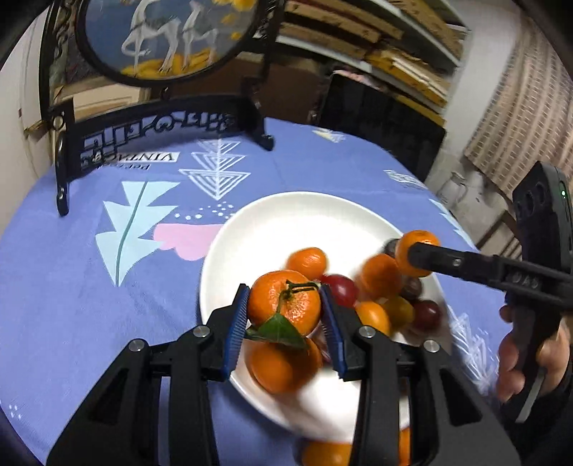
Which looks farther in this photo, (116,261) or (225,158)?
(225,158)

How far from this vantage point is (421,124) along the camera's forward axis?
111.3cm

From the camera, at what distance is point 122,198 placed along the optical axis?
0.22 metres

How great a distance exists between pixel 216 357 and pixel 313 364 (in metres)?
0.08

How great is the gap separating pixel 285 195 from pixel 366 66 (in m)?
1.25

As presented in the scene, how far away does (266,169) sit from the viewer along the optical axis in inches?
13.86

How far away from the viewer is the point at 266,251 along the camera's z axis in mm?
213

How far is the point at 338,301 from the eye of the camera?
0.16 m

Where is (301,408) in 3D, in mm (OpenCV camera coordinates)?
(12, 118, 117)

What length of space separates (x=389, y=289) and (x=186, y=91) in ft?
3.78

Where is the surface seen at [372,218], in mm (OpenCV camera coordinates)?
(116, -24, 269)

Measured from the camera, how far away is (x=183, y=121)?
1.041ft

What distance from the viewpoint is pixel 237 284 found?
177 mm

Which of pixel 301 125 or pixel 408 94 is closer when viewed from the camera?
pixel 301 125

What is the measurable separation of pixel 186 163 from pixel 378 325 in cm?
33.1

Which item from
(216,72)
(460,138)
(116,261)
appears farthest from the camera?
(460,138)

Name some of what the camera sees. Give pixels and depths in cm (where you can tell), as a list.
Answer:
- leafy tangerine [284,303]: 10.8 cm
- blue tablecloth [71,287]
- white plate [286,219]: 24.1 cm

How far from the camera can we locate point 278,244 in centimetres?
22.4
